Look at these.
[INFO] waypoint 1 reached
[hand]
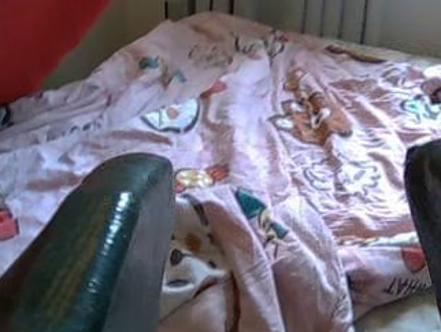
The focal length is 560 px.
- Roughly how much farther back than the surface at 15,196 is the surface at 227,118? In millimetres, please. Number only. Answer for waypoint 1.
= 257
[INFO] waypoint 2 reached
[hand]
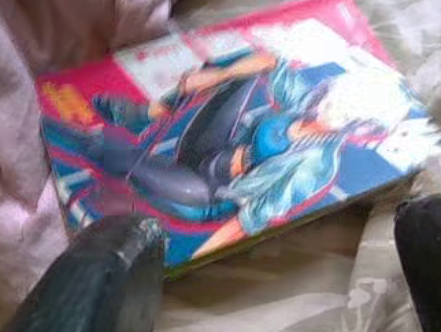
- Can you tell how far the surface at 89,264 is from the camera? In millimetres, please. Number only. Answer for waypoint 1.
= 65
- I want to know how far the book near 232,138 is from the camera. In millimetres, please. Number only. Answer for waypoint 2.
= 329
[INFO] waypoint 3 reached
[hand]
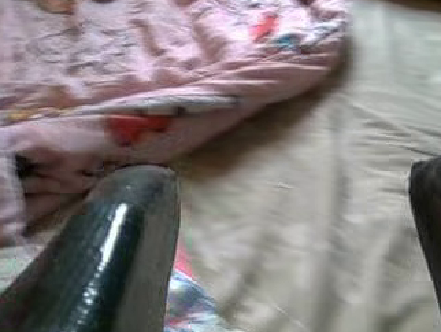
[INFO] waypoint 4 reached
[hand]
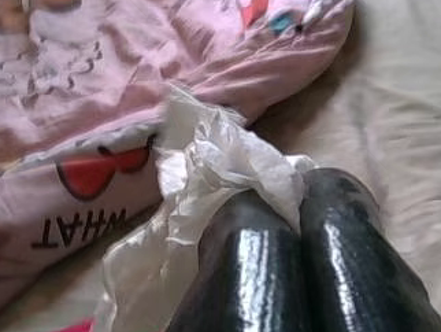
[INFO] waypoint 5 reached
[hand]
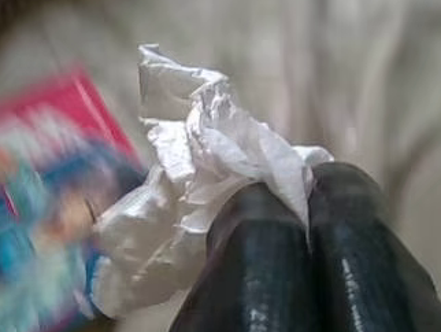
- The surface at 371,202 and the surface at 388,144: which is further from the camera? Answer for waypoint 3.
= surface at 388,144
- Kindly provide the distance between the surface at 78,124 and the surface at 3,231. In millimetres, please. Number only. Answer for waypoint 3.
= 125
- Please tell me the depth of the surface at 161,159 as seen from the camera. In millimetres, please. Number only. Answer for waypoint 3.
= 573
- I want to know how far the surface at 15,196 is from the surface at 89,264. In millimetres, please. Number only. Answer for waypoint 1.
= 797
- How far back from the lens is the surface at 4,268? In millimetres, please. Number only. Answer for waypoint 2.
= 314
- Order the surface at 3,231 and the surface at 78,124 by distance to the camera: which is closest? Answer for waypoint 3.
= surface at 3,231
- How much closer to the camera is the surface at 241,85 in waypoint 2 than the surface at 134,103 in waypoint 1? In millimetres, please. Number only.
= 763
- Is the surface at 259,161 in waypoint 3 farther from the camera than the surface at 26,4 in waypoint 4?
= Nope.
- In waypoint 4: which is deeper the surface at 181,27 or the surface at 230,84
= surface at 181,27
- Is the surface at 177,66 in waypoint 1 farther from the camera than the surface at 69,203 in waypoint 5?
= Yep.
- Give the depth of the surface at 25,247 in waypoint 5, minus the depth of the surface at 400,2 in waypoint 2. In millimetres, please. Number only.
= -53
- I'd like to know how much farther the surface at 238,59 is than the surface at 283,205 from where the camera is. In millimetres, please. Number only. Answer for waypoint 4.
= 455
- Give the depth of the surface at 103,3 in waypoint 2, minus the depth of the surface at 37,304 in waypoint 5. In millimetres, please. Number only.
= 57
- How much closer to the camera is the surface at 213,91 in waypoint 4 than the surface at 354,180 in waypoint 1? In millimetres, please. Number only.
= 442
